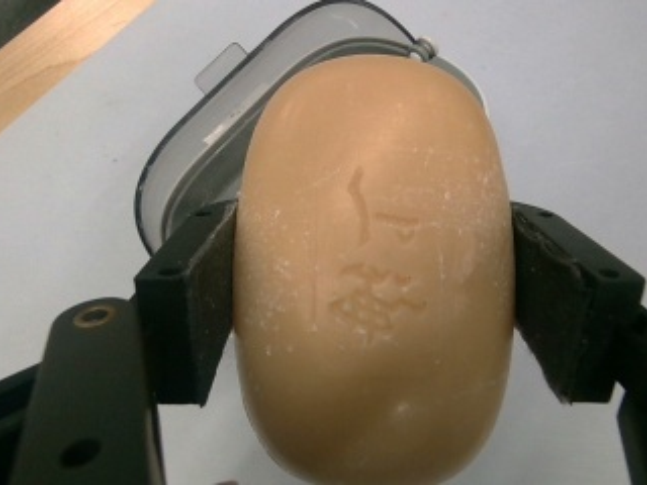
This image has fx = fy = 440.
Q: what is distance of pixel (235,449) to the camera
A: 0.179 m from the camera.
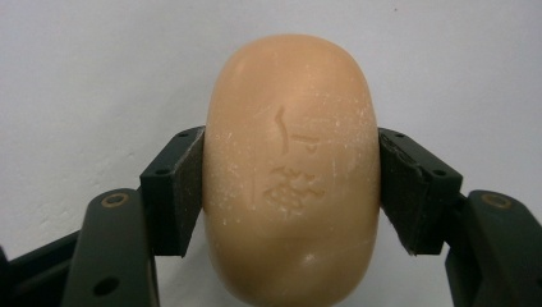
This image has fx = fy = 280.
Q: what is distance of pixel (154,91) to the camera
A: 0.132 m from the camera.
